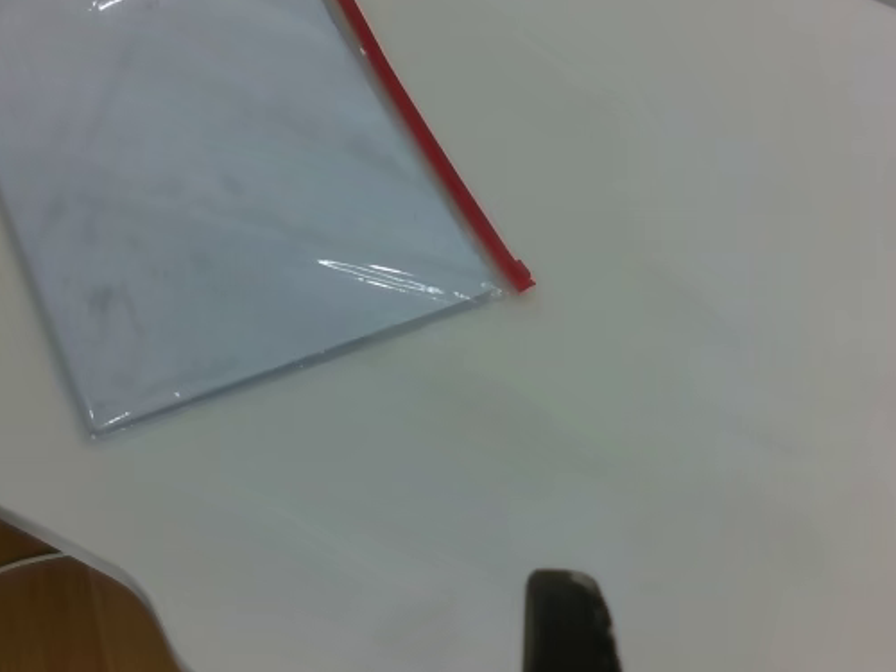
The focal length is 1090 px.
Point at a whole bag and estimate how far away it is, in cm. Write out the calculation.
Location: (214, 178)
Endpoints: (7, 225), (374, 80)
Apparent size = sqrt((374 - 7)^2 + (225 - 80)^2) = 395 px
Physical size: about 22.2 cm
Depth = focal length * physical size / apparent size = 1090 * 22.2 / 395 = 61.3 cm
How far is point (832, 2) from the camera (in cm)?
71.8
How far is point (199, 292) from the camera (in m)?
0.546
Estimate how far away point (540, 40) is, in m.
0.670
